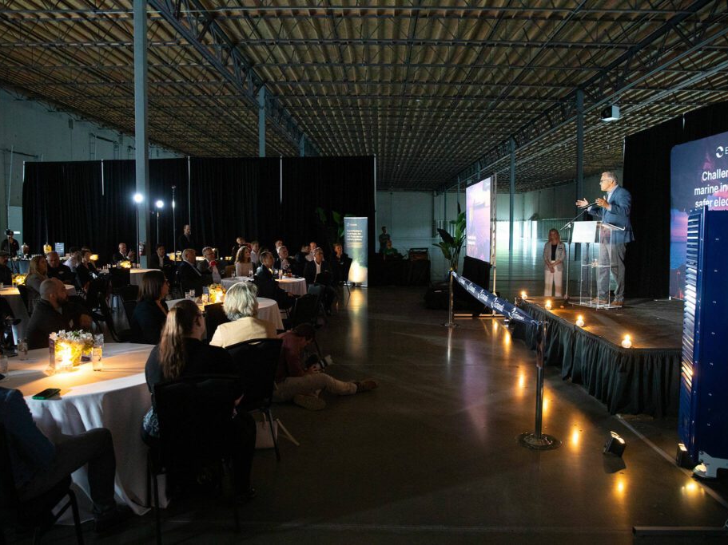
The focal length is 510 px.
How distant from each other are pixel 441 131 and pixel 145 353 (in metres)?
16.1

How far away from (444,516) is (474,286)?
3257 mm

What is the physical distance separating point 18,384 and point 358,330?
5123mm

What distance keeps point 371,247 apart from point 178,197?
5626mm

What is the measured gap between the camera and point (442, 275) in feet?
53.3

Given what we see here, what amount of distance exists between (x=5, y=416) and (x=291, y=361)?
244cm

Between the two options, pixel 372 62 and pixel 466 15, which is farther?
pixel 372 62

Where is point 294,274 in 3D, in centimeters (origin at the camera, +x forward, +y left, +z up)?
(1024, 139, -3)

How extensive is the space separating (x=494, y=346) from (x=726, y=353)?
3563 mm

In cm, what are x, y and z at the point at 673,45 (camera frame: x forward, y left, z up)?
(915, -546, 402)

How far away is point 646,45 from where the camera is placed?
9532 millimetres

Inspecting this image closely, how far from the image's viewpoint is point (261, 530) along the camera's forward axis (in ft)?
8.25

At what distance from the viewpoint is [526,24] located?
9064 mm

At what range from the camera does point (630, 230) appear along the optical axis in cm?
630

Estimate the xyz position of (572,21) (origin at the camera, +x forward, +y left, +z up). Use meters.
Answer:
(8.88, -3.58, 4.31)

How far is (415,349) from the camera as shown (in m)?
6.35

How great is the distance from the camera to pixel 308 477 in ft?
10.0

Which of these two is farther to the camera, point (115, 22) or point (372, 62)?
point (372, 62)

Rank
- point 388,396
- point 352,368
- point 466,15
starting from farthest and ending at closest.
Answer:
point 466,15
point 352,368
point 388,396

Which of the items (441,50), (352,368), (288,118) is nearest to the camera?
(352,368)

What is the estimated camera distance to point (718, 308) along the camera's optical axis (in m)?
3.02

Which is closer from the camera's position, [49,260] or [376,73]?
[49,260]

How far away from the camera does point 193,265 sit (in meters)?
7.07
